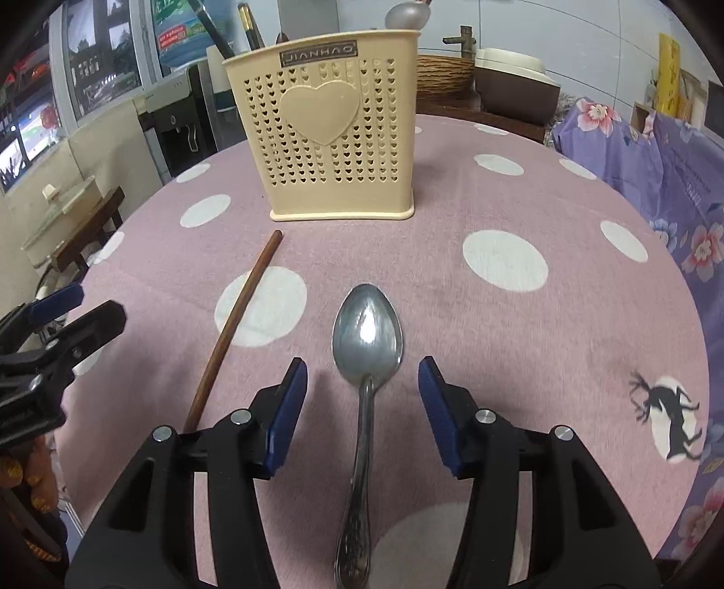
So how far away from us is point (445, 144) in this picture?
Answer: 35.9 cm
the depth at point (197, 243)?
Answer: 23.7 cm
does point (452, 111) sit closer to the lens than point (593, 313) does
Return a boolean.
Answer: false
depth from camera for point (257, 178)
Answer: 32.2 cm
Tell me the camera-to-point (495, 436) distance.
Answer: 6.5 cm
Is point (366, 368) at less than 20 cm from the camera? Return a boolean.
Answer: true
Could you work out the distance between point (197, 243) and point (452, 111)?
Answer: 66.1 cm
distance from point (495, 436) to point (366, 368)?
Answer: 7.7 cm
